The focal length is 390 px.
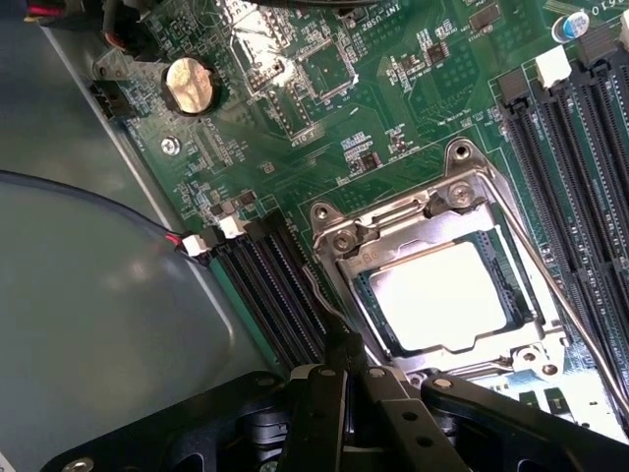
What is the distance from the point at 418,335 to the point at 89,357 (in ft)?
0.391

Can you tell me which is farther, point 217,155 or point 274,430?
point 217,155

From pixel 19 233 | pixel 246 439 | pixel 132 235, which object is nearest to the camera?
pixel 246 439

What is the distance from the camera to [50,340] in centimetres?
11.5

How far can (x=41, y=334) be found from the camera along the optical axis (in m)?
0.114

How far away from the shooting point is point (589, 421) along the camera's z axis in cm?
15.9

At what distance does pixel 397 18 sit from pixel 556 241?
0.302 ft

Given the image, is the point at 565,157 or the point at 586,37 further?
the point at 565,157

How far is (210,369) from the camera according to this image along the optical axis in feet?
0.546

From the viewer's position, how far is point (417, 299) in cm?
15.0

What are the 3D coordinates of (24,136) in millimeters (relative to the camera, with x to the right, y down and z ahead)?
(-99, -36, 131)

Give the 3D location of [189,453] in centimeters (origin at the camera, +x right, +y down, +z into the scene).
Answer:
(-2.7, 4.6, 8.2)

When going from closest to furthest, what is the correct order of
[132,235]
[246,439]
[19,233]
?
[246,439]
[19,233]
[132,235]

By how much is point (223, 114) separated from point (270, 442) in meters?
0.118

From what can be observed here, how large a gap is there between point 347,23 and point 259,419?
12.4 cm

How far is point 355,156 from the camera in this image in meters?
0.145

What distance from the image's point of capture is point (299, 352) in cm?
18.4

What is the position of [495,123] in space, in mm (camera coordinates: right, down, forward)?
(60, -39, 127)

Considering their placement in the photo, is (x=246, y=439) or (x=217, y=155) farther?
(x=217, y=155)

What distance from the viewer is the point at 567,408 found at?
0.159 meters

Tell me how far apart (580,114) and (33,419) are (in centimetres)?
18.2

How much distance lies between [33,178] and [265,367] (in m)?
0.130

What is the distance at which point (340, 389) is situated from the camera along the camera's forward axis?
3.80 inches
